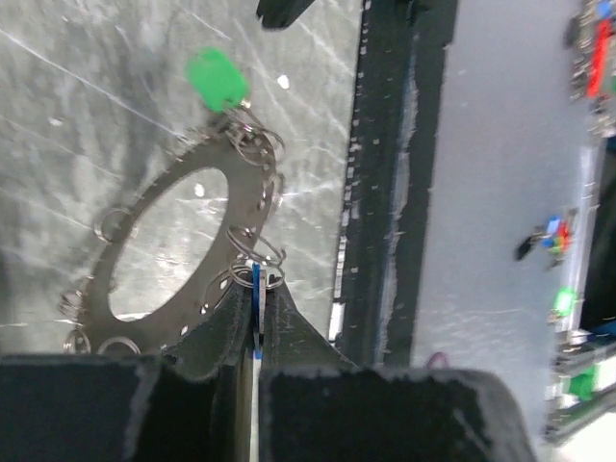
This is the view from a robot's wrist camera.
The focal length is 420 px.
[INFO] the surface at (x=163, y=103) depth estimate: 0.260 m
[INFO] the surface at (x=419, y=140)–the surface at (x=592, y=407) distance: 0.719 m
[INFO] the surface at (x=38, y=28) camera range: 0.213 m
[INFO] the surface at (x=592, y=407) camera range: 0.810 m
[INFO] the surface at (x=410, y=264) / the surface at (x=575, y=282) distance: 0.447 m
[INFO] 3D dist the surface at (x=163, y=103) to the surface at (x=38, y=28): 0.075 m
